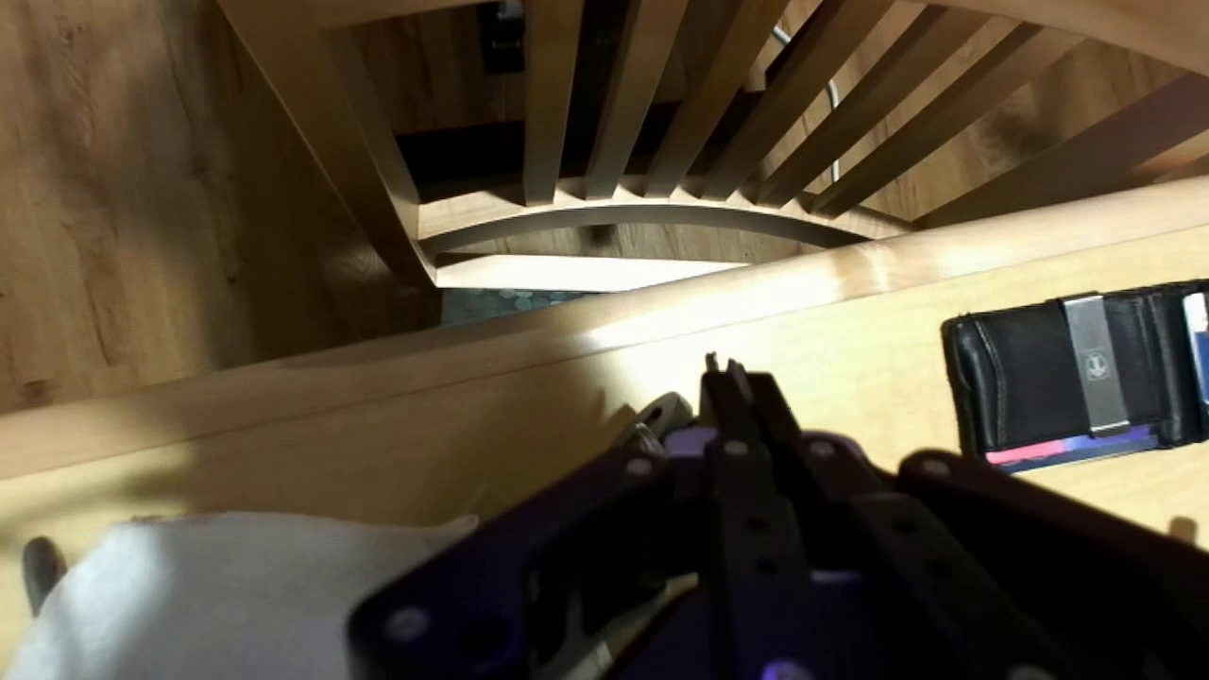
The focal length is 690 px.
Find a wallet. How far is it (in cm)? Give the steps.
Location: (1072, 366)
Edges: (1073, 294), (1090, 441)
Size in pixels = √((1090 - 1073)² + (441 - 294)²) = 148 px
Physical size ≈ 7.2 cm
Distance from the camera = focal length · physical size / size in pixels = 690 · 7.2 / 148 = 33.6 cm
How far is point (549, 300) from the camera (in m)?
0.647
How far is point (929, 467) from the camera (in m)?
0.120
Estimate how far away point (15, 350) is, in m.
1.053
